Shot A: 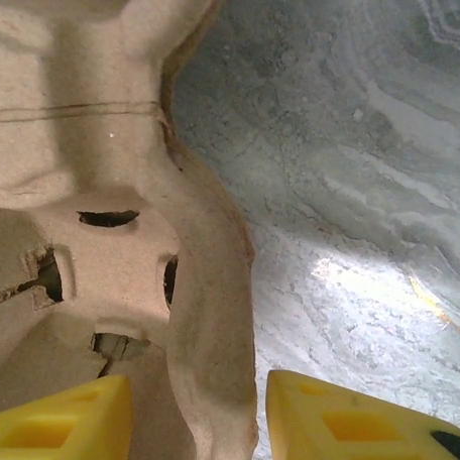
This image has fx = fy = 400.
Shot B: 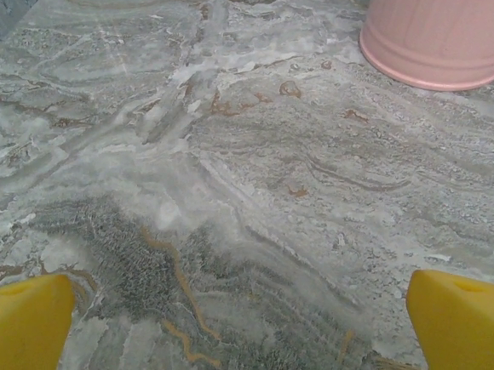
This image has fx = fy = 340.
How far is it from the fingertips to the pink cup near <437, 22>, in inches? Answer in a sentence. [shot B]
Distance is 6.7 in.
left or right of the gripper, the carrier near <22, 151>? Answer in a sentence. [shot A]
Pretty sure it's left.
